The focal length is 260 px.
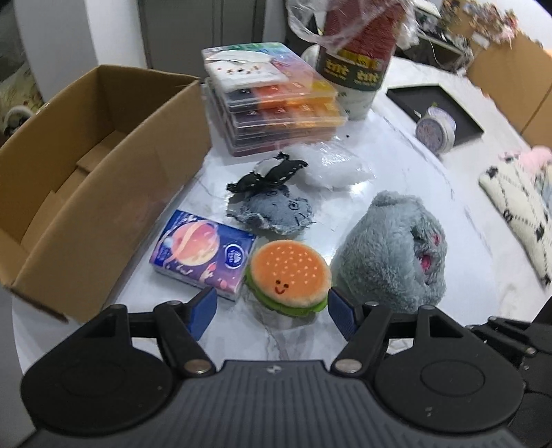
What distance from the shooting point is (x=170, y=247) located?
7.10 inches

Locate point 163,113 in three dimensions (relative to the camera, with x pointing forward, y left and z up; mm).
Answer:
(151, 75, 80)

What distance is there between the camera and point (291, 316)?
0.186 metres

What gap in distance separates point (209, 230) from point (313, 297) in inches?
3.62

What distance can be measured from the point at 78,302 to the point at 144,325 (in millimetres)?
91

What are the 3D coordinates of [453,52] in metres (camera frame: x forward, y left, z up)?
(1.252, -1.412, 1.397)

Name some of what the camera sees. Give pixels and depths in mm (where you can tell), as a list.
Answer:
- plush burger [289,276]: 168 mm
- white marble table [397,165]: 288 mm
- wrapped canister [359,69]: 255 mm
- tissue pack [204,255]: 180 mm
- black ribbon [269,174]: 214 mm
- clear bag [335,167]

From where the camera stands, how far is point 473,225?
0.255m

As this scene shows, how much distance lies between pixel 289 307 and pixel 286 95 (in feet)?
0.677

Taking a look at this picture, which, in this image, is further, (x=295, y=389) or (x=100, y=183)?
(x=100, y=183)

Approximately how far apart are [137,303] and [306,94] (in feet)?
0.848

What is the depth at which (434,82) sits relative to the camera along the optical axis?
3.556 ft

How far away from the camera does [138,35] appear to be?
101.2 centimetres

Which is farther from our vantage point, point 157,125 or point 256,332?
point 256,332

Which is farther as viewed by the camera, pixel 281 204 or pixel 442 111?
pixel 442 111

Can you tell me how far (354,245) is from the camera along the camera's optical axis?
179 millimetres

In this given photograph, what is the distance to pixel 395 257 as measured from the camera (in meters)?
0.149

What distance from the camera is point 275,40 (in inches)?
55.30
